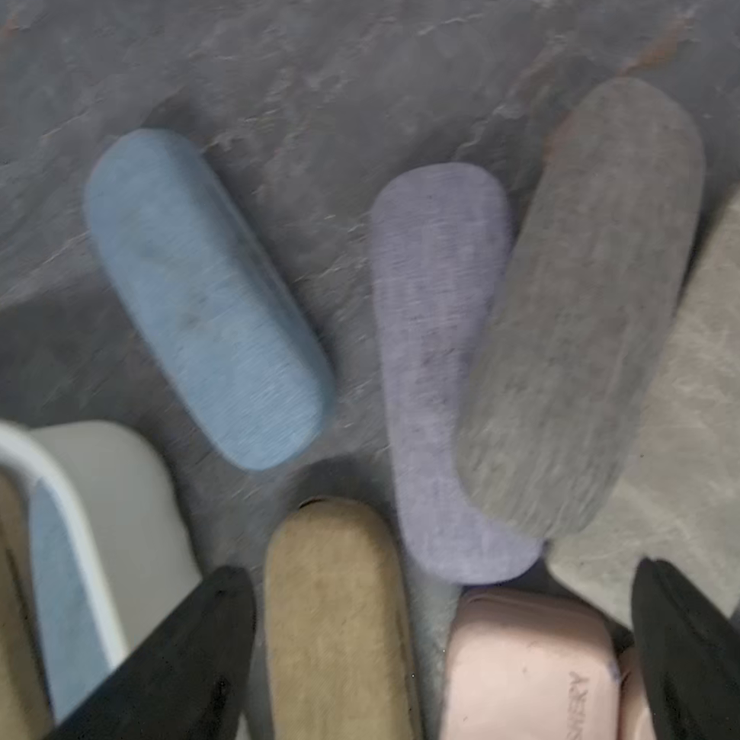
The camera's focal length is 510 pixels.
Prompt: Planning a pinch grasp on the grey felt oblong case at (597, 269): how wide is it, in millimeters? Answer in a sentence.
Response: The physical width of the grey felt oblong case at (597, 269) comes out to 58 mm.

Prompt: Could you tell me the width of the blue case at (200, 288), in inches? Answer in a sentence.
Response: Edge to edge, the blue case at (200, 288) spans 2.5 in.

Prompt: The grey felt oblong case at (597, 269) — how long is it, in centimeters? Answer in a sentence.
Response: Lengthwise, the grey felt oblong case at (597, 269) comes in at around 15.5 cm.

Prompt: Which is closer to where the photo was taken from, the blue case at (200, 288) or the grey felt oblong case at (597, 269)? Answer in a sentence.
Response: The blue case at (200, 288) and the grey felt oblong case at (597, 269) differ in depth, and the closer of them is the grey felt oblong case.

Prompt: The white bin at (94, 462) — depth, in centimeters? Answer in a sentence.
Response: The range from the camera to the white bin at (94, 462) is 21.6 cm.

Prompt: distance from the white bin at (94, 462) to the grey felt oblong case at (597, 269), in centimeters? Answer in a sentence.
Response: As the crow flies, the white bin at (94, 462) to the grey felt oblong case at (597, 269) is 21.6 cm.

